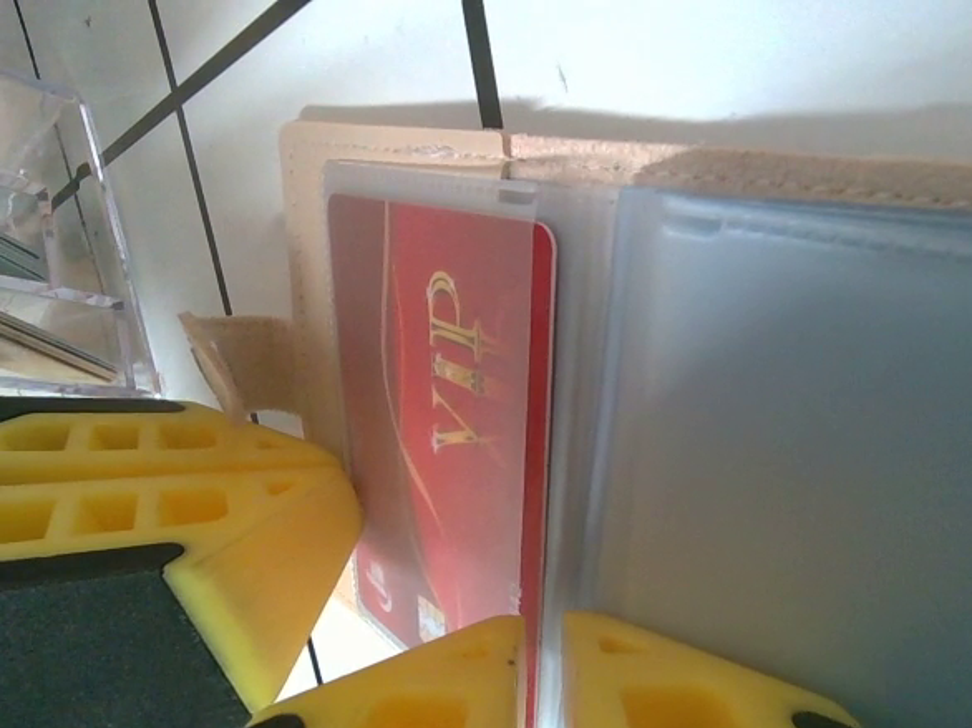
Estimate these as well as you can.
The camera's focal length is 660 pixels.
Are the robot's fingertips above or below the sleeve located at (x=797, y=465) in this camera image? below
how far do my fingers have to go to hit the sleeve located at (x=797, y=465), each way right by 2.5 cm; up by 3.7 cm; back by 1.1 cm
